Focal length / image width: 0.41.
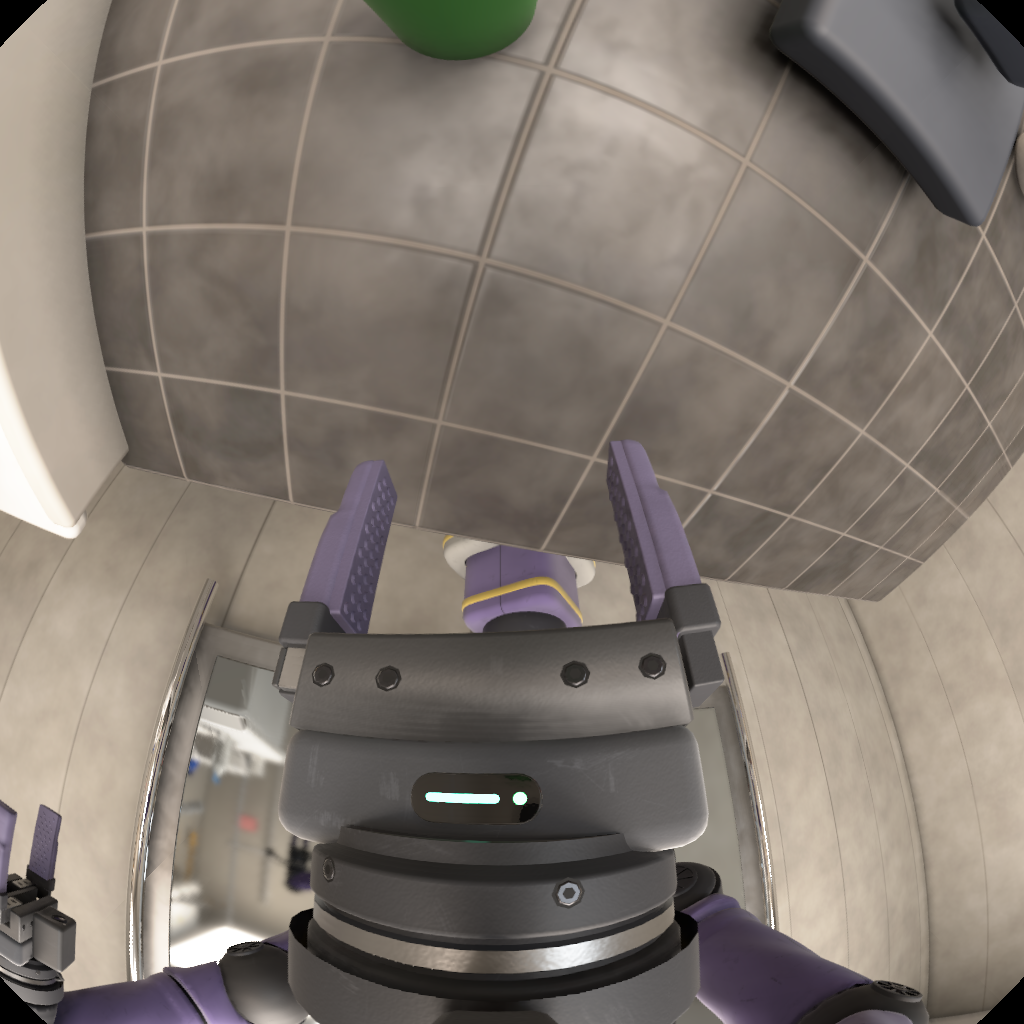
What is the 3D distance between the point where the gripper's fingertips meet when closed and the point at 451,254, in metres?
0.101

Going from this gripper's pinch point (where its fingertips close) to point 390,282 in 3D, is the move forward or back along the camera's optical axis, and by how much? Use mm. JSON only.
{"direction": "forward", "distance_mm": 31}

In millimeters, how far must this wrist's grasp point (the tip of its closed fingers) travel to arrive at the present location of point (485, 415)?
94

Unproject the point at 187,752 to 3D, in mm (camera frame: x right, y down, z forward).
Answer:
(-618, 458, 529)

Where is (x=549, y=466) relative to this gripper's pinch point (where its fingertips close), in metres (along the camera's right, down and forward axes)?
(0.027, -0.013, 0.112)

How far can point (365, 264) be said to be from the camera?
0.153 metres

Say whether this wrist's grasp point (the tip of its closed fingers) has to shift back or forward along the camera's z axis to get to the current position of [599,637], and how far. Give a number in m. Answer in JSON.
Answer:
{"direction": "back", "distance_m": 0.062}

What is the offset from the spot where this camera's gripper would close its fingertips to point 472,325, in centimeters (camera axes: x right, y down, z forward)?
(-1.3, -7.2, 4.9)

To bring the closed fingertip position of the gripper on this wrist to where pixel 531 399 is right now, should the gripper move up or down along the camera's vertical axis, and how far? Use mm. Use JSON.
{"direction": "up", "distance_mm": 44}

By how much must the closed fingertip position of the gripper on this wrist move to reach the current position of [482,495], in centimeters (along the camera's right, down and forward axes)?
(-1.4, 0.3, 12.8)

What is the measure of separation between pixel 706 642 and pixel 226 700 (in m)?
0.888

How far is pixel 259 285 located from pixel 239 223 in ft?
0.111

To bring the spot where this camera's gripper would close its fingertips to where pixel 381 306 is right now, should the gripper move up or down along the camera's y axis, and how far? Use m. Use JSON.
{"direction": "up", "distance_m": 0.080}

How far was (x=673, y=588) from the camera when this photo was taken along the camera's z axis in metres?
0.082

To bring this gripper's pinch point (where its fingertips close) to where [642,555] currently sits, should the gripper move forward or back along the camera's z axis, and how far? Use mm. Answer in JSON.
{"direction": "back", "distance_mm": 38}

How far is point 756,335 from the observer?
17.6 centimetres

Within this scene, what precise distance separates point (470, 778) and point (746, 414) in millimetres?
235

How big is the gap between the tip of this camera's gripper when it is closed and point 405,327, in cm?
9.8

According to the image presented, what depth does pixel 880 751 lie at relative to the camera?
102.2 cm

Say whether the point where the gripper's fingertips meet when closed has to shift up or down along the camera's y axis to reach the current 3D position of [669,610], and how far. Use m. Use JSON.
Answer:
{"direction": "down", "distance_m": 0.034}
